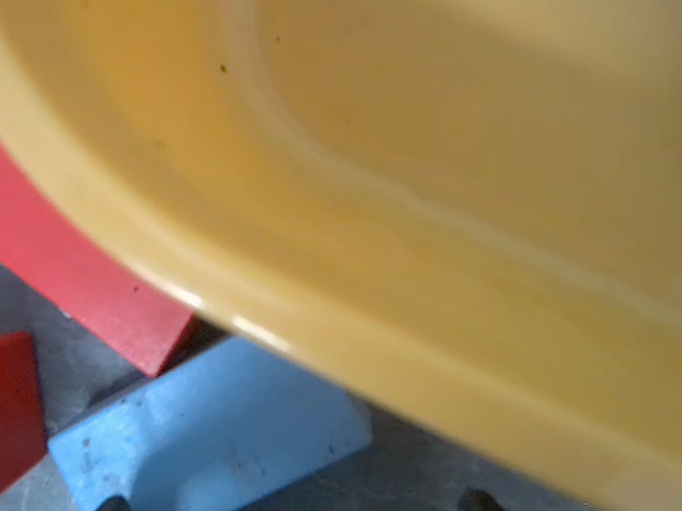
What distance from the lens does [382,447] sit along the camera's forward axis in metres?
0.108

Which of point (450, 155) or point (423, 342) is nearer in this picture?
point (423, 342)

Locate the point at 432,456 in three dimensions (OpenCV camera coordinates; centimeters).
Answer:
(1.9, 4.0, 10.8)

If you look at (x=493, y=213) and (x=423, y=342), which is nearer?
(x=423, y=342)

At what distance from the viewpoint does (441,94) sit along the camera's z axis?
97 mm

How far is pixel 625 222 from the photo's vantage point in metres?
0.098

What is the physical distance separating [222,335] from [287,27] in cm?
6.2

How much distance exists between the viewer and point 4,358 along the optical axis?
0.323ft

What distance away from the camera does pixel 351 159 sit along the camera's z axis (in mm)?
98

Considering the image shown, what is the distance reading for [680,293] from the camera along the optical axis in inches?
3.89

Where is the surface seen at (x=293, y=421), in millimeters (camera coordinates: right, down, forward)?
(-9, 29, 92)

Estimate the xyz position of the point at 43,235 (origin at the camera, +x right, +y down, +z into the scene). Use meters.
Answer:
(-0.059, -0.004, 0.091)

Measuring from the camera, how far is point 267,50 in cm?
9.6

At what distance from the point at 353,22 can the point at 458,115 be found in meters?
0.027

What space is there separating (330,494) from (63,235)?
0.076 meters

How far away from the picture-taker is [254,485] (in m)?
0.094

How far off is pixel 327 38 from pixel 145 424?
80 millimetres

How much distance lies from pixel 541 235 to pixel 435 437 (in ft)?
0.148

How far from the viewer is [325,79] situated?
3.82 inches

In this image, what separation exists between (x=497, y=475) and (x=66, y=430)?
9.0 centimetres

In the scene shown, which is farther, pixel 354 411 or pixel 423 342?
pixel 354 411
